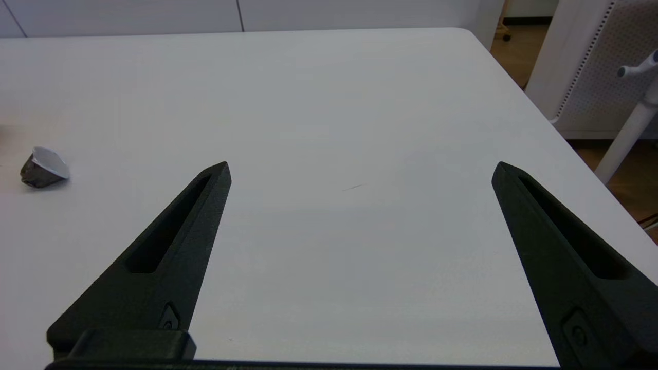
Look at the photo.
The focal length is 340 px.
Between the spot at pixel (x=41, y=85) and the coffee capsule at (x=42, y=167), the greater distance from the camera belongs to the spot at pixel (x=41, y=85).
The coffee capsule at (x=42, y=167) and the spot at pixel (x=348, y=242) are 330 mm apart.
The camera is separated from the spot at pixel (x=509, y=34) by 2394 mm.
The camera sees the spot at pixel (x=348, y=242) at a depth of 300 mm.
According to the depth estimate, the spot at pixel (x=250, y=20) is 616 mm from the camera.
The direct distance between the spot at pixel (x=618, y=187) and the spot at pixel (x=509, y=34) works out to 1642 mm.
